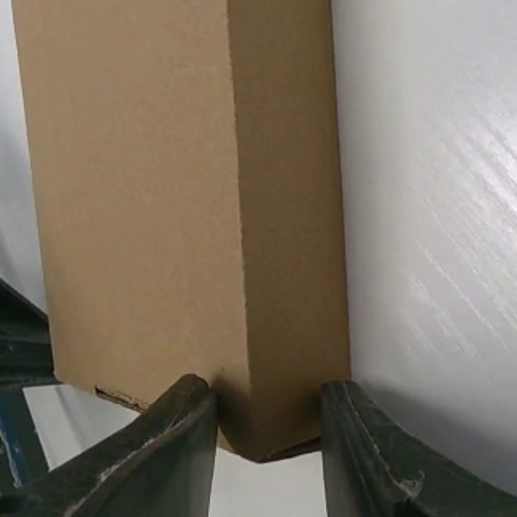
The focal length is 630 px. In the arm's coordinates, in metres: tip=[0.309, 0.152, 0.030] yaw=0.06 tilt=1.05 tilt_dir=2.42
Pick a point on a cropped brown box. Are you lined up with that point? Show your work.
Cropped brown box: pixel (177, 59)
Spot straight below the gripper: (270, 388)
Error right in the picture ≈ -0.026 m
Error up in the picture ≈ 0.077 m
Picture right, in the arm's axes = (cos(yaw), sin(yaw)) = (cos(0.06), sin(0.06)) = (0.998, 0.060)
Picture up, in the arm's axes = (-sin(yaw), cos(yaw)) = (-0.060, 0.998)
Move = error right * picture right + error up * picture up = -0.026 * (0.998, 0.060) + 0.077 * (-0.060, 0.998) = (-0.031, 0.075) m
Target = tip + move = (0.309, 0.152) + (-0.031, 0.075) = (0.278, 0.227) m
Distance to move = sqrt((-0.031)^2 + 0.075^2) = 0.081 m
Lined up (within 0.02 m)? 0.081 >= 0.02, so no
